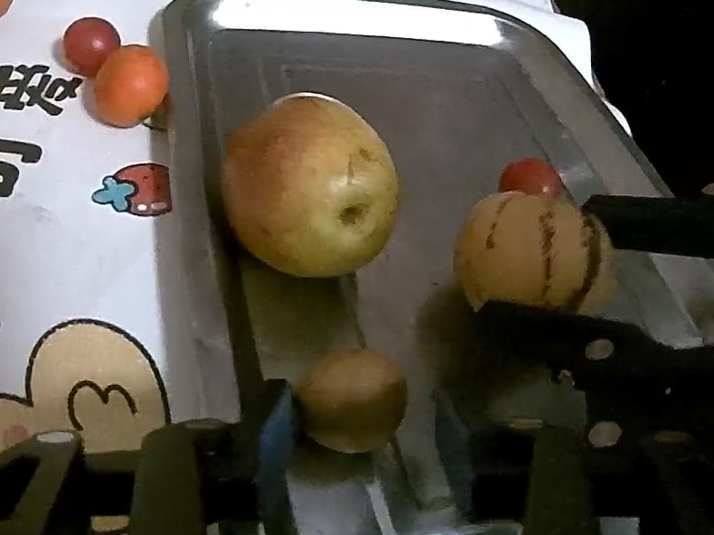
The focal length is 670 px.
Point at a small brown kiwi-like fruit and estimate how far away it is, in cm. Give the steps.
Position in the image: (355, 391)
Endpoints: (328, 447), (375, 352)
Size in pixels = √((375 - 328)² + (447 - 352)²) = 106 px
Real size ≈ 2.6 cm
Depth = focal length × real size / size in pixels = 670 × 2.6 / 106 = 16.4 cm
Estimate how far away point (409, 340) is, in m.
0.208
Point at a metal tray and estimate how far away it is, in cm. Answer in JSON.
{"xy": [465, 89], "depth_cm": 32.0}
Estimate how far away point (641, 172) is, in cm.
28.9
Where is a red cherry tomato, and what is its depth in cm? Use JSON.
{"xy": [89, 41], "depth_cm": 24.5}
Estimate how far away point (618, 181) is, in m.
0.290
